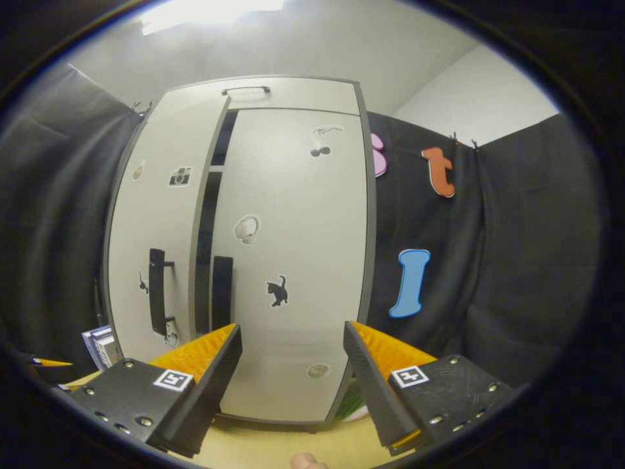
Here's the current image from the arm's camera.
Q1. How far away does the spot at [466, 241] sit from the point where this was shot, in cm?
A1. Roughly 76.2 centimeters.

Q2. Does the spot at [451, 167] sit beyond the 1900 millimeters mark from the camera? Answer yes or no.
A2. No.

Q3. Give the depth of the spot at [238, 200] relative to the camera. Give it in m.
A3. Roughly 0.315 meters.

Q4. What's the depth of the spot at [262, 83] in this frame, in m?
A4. Roughly 0.376 meters.

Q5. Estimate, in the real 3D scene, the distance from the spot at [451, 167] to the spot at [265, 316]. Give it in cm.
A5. Roughly 103.2 centimeters.

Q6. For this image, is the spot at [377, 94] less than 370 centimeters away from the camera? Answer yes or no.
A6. Yes.

